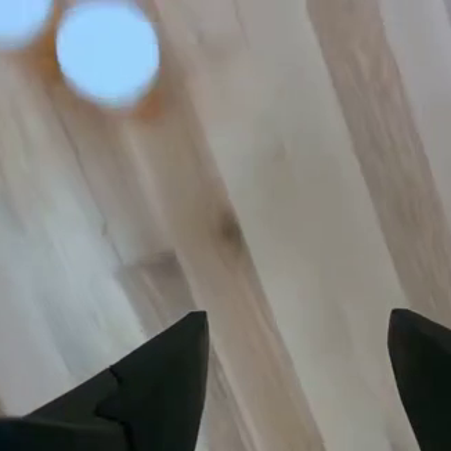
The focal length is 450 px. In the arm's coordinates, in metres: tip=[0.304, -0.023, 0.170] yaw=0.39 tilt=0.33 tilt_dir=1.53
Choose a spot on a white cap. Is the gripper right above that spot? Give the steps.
White cap: at (107, 39)
Going straight down, the gripper lands at: (234, 270)
Error right in the picture ≈ -0.064 m
Error up in the picture ≈ 0.113 m
Picture right, in the arm's axes = (cos(yaw), sin(yaw)) = (cos(0.39), sin(0.39)) = (0.925, 0.380)
Picture up, in the arm's axes = (-sin(yaw), cos(yaw)) = (-0.380, 0.925)
Move = error right × picture right + error up × picture up = -0.064 × (0.925, 0.380) + 0.113 × (-0.380, 0.925) = (-0.102, 0.080) m
New position = tip + move = (0.304, -0.023) + (-0.102, 0.080) = (0.202, 0.057) m
Length of the move = √((-0.102)² + 0.080²) = 0.130 m
Lined up (within 0.02 m)? 0.130 ≥ 0.02, so no
